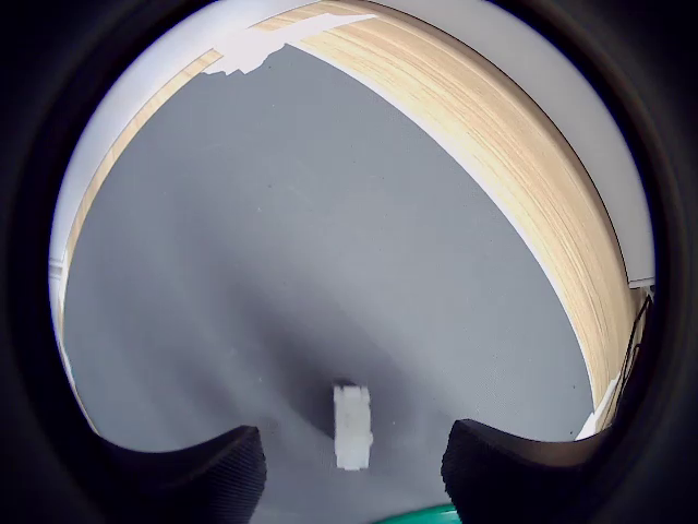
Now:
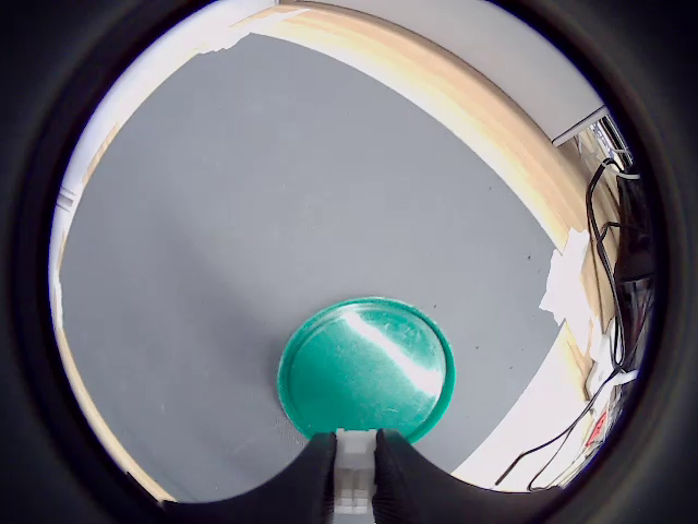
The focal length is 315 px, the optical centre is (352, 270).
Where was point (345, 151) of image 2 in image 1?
[453, 380]
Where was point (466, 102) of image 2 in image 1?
[586, 257]
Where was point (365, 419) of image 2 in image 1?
out of view
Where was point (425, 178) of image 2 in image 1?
[526, 399]
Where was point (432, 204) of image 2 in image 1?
[520, 425]
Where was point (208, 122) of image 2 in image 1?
[224, 276]
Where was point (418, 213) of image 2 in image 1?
hidden
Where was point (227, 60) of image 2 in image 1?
[244, 107]
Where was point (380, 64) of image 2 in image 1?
[508, 182]
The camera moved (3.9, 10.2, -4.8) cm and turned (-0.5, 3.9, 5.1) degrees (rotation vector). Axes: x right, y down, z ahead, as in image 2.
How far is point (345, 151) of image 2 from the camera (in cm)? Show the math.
Match in image 1: (453, 380)
Lens distortion: too large to triangulate
Depth by eye: about 15.6 cm
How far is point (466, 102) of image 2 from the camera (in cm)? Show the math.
Match in image 1: (586, 257)
Lens distortion: too large to triangulate
Depth by eye: about 17.0 cm
